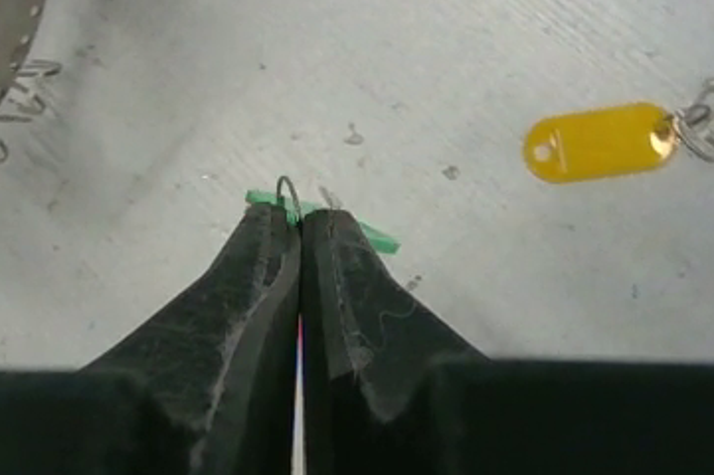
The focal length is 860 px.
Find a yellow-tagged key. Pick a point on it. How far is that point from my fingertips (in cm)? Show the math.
Where the fingertips would meet: at (298, 222), depth: about 14.9 cm
Yellow-tagged key: at (616, 139), depth: about 28.4 cm
Forward = object depth - fingertip depth = 28.4 - 14.9 = 13.5 cm
Right of the fingertips: about 10.2 cm
Down from the fingertips: about -1.1 cm
Total distance = sqrt(forward^2 + right^2 + down^2) = sqrt(13.5^2 + 10.2^2 + (-1.1)^2) = 17.0 cm
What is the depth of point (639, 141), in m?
0.282
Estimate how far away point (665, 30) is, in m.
0.284
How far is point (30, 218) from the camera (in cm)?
34.9
